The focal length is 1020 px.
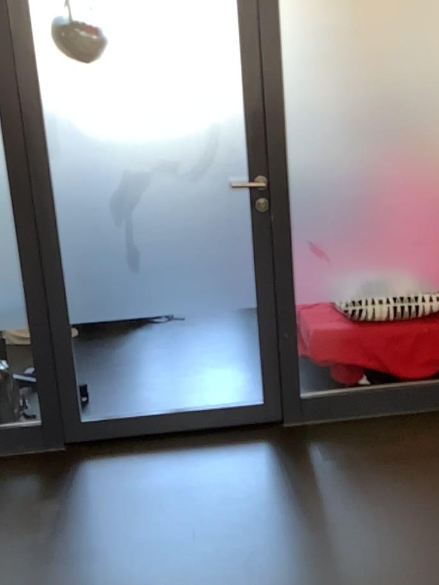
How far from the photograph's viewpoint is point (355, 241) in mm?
4098

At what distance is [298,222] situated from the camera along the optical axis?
4046 millimetres

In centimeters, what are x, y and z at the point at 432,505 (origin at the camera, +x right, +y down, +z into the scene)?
(72, 72, 340)

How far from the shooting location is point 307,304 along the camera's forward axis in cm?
418

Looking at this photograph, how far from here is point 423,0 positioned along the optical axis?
3881mm

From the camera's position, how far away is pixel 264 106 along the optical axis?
391cm

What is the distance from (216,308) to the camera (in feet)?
13.6

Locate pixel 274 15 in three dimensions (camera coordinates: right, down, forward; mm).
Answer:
(206, -1035, 3848)

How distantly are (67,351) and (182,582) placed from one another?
1367mm

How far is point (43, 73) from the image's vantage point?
385 centimetres

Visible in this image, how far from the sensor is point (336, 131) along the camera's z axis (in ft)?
13.0

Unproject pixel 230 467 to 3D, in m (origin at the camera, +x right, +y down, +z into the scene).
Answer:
(0.04, 0.66, 3.83)

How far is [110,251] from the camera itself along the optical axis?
404 cm
